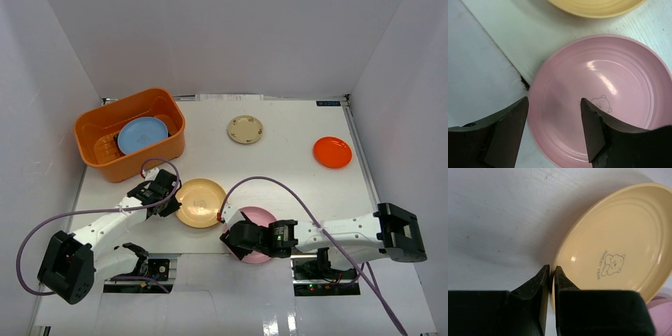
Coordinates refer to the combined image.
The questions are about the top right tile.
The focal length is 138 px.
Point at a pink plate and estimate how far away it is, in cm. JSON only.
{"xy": [605, 105], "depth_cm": 20.1}
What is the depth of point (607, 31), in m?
0.19
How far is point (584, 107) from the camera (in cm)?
13.5
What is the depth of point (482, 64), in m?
0.20
